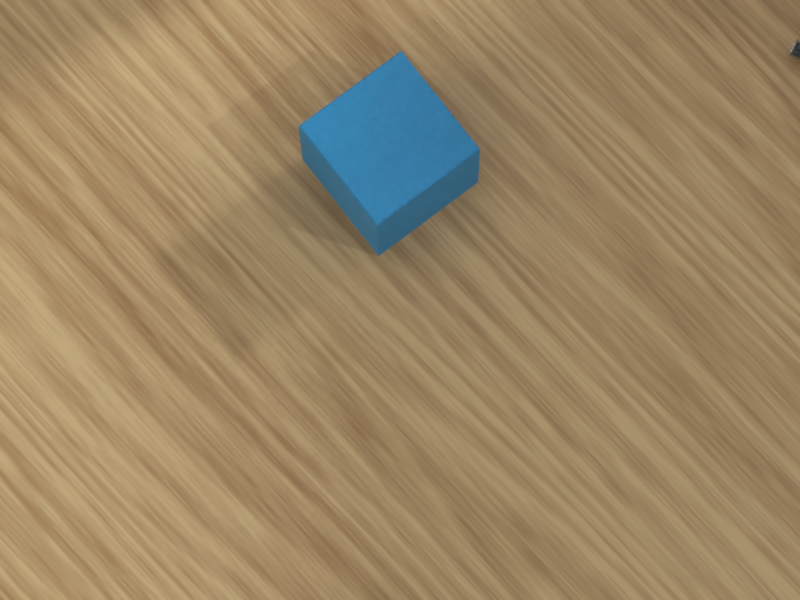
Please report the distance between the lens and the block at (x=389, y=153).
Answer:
Somewhere near 80.5 cm.
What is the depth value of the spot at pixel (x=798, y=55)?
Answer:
Looks like 83.6 cm.
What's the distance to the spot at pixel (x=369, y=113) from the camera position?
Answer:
It's about 80.7 cm away.
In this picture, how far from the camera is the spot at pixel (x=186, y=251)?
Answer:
83.1 cm, roughly.
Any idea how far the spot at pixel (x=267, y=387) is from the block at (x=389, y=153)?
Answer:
Roughly 6.5 cm in a straight line.
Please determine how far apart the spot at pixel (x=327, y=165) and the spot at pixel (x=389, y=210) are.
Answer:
Roughly 1.9 cm.
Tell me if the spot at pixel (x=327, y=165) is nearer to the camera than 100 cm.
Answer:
yes
